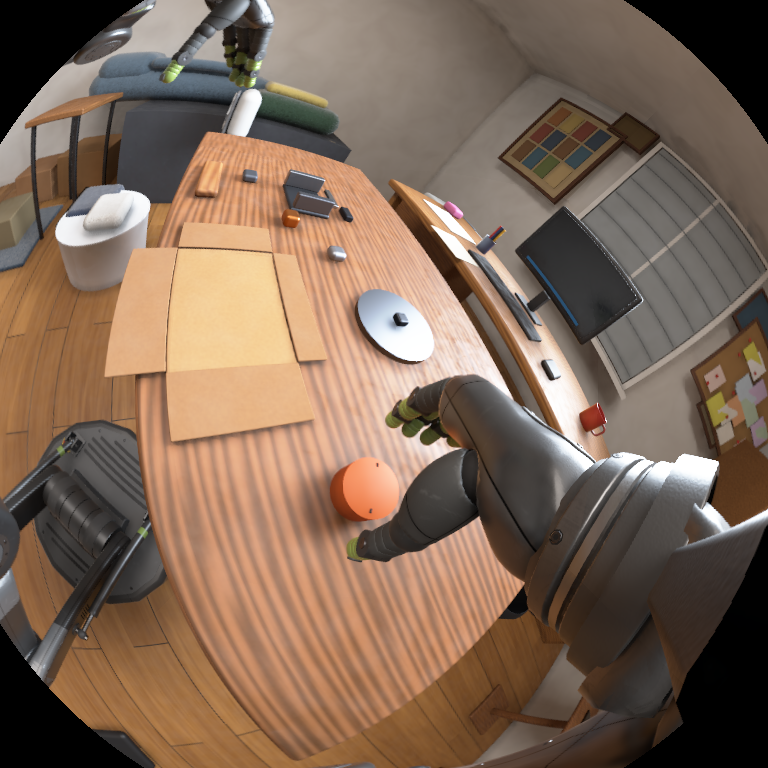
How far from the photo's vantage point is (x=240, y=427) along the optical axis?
0.245 metres

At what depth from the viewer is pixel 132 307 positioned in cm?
21.7

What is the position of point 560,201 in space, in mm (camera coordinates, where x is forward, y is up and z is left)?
(1791, 1728, -1672)

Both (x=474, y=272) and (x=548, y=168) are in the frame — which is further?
(x=548, y=168)

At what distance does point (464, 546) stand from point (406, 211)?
2102mm

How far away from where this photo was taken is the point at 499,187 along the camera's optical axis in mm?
2235

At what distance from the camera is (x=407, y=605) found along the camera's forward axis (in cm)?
24.2

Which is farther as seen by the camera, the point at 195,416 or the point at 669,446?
the point at 669,446

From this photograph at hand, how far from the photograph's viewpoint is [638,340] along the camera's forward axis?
1413 mm

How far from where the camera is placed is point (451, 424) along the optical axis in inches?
4.63

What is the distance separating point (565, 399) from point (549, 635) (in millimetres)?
1788

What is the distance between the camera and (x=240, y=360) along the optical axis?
0.281m

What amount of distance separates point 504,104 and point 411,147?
140.0 centimetres

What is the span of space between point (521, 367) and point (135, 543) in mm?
1240

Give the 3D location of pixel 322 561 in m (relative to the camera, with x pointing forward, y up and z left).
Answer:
(0.228, -0.177, 0.061)

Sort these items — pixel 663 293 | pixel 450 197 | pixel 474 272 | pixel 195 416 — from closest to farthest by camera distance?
pixel 195 416 < pixel 474 272 < pixel 663 293 < pixel 450 197

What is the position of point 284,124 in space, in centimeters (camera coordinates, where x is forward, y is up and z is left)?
(121.0, 183.3, 70.3)

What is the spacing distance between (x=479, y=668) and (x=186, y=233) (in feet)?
6.792

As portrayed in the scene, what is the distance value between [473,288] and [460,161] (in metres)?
2.898

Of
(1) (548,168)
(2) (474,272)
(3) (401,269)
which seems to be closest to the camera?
(3) (401,269)

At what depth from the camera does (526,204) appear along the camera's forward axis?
81.31 inches

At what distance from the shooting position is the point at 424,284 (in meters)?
0.633

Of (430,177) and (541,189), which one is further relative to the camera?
(430,177)
